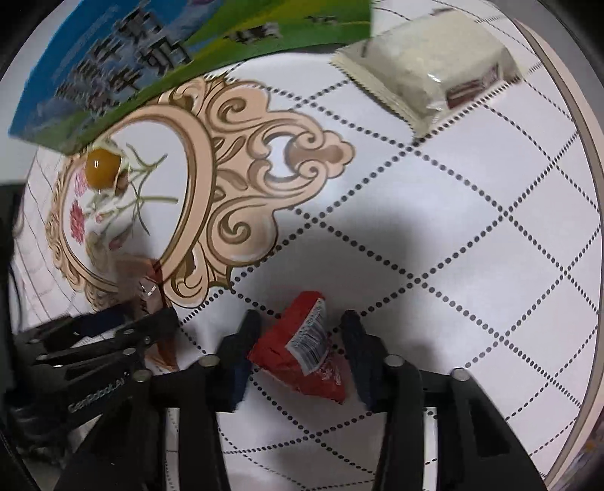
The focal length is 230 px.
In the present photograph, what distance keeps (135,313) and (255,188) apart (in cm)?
14.1

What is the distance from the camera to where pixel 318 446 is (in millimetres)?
116

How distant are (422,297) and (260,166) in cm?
10.5

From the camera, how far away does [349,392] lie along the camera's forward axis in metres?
0.110

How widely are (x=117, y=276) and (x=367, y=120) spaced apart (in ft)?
0.705

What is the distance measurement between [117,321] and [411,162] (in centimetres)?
22.5

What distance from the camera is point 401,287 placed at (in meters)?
0.103

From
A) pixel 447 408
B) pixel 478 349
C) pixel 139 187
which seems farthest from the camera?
pixel 139 187

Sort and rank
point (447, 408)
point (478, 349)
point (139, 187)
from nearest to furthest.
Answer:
point (447, 408), point (478, 349), point (139, 187)

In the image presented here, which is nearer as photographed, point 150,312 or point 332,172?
point 332,172

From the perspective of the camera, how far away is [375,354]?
77mm

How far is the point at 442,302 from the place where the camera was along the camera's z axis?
9.6 cm

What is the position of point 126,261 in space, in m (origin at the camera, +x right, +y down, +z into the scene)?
(-0.137, 0.005, 0.147)

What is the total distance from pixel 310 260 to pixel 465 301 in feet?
0.267

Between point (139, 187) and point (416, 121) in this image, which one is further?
point (139, 187)

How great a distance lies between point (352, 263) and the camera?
10.9cm

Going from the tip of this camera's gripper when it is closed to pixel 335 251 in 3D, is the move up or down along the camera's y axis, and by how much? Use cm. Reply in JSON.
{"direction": "up", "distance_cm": 3.8}

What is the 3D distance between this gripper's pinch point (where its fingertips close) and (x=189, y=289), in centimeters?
7.2

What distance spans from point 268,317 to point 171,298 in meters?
0.072

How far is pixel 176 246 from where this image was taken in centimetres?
13.2

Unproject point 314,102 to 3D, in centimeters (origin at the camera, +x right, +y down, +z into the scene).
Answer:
(0.8, -8.3, 10.8)

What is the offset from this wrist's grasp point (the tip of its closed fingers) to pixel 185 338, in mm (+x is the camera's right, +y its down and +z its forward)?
(-79, 20, 9)

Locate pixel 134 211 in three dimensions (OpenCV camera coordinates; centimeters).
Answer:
(-12.3, -3.2, 13.9)

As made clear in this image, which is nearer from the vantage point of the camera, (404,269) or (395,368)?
(395,368)

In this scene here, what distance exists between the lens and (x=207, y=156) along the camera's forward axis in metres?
0.121

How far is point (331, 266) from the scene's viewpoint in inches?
4.41

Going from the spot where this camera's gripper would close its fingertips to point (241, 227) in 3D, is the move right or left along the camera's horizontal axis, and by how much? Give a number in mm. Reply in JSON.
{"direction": "left", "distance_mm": 33}
